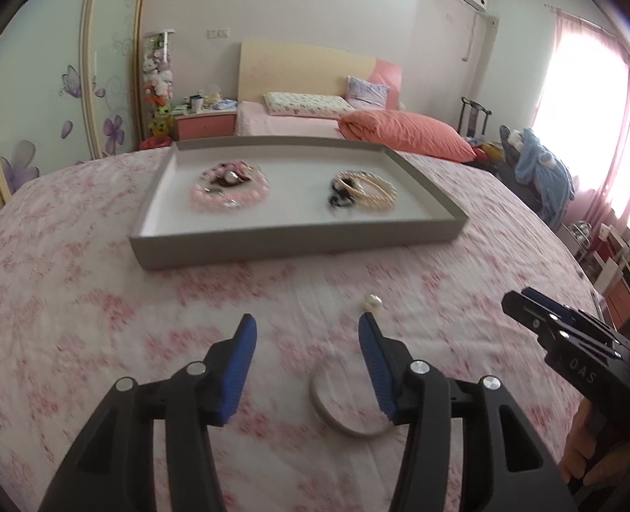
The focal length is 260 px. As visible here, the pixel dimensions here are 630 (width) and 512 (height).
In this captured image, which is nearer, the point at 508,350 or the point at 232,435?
the point at 232,435

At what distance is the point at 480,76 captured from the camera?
198.3 centimetres

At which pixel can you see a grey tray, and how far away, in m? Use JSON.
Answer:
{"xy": [293, 247], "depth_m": 0.199}

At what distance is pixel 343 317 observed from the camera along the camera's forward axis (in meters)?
0.18

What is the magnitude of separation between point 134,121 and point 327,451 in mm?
2366

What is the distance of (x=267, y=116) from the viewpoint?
1512 mm

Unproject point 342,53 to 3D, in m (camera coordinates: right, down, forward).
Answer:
(0.256, -1.759, 1.678)

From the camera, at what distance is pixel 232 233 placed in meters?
0.17

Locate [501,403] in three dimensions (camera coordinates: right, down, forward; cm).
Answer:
(5.8, 4.5, 5.2)

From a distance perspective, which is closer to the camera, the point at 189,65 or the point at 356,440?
the point at 356,440

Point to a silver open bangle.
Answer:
[342, 418]

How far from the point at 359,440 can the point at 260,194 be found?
239 millimetres

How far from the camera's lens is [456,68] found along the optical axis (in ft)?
6.46

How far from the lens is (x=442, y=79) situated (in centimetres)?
206.8

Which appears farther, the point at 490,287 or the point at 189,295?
the point at 490,287

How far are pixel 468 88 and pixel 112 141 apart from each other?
3.63 metres

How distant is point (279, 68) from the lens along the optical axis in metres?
1.66

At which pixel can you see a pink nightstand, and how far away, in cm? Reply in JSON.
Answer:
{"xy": [206, 127], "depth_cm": 158.9}

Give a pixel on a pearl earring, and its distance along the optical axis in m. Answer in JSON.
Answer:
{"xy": [372, 302], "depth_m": 0.179}

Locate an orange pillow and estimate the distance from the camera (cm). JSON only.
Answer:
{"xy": [409, 133], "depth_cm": 111.4}

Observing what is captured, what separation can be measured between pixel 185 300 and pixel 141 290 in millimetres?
40

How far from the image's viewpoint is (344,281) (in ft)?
0.66
